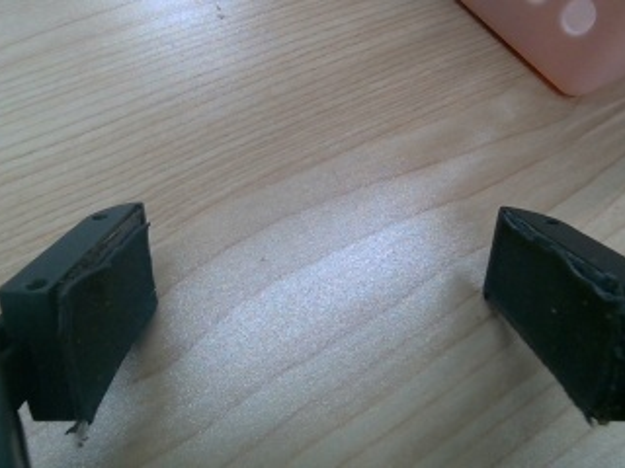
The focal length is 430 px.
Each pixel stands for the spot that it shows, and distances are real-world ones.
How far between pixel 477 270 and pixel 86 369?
94mm

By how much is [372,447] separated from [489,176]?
8.1 cm

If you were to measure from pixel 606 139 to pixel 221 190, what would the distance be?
0.12 m

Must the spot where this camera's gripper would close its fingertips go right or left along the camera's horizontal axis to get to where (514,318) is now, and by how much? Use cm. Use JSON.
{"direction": "right", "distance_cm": 3.8}

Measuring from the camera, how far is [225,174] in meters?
0.12

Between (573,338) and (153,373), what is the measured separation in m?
0.09

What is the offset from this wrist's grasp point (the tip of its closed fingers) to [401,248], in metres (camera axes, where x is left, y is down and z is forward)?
(-0.019, 0.002, 0.002)

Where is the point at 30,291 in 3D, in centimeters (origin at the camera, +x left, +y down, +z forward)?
(4.0, 0.8, 5.8)

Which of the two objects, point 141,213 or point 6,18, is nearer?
point 141,213

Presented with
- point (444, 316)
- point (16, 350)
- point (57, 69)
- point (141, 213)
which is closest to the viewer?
point (16, 350)

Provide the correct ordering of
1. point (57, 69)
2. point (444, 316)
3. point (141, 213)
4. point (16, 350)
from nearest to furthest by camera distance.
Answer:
point (16, 350) < point (141, 213) < point (444, 316) < point (57, 69)

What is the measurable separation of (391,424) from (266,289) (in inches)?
1.68

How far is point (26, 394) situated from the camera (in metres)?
0.06

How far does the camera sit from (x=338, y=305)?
107 mm

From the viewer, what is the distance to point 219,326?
10.2 cm

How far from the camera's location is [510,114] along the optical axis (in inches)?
5.35

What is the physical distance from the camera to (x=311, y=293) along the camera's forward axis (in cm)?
10.7

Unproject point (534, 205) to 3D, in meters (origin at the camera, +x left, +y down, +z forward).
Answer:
(-0.063, -0.008, 0.123)

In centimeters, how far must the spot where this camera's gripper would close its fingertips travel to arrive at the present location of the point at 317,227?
0.6

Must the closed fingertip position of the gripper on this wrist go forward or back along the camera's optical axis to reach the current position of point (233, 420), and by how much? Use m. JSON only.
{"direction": "back", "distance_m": 0.018}

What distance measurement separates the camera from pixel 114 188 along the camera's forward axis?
0.376 ft

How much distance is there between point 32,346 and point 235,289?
5.1 cm

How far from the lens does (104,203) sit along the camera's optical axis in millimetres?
112

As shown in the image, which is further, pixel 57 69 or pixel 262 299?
pixel 57 69

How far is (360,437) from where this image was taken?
0.10 metres

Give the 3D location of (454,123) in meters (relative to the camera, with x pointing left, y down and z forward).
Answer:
(-0.043, -0.034, 0.133)

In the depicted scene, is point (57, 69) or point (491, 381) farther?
point (57, 69)
